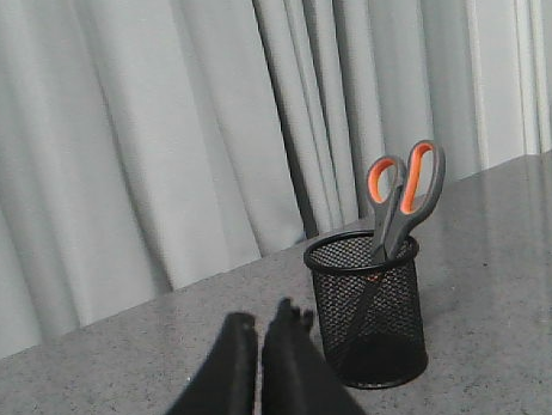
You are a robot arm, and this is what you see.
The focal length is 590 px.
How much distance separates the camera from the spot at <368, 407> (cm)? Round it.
43 cm

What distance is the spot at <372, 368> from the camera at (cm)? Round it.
45 cm

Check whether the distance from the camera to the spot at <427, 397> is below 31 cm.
no

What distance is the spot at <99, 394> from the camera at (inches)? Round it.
20 in

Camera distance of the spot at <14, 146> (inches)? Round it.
23 in

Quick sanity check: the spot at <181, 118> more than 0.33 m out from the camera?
yes

